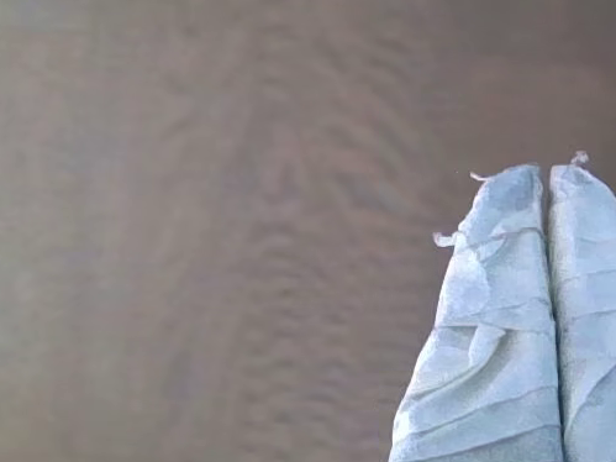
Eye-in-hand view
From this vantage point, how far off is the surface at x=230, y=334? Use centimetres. 62.4 centimetres.
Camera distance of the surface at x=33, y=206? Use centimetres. 65.1 centimetres.
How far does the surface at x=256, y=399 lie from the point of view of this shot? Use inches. 24.6 inches.
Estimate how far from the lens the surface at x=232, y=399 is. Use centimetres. 62.8 centimetres.
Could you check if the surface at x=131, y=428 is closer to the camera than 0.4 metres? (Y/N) N.
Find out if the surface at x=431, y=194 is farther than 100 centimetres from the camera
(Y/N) N.
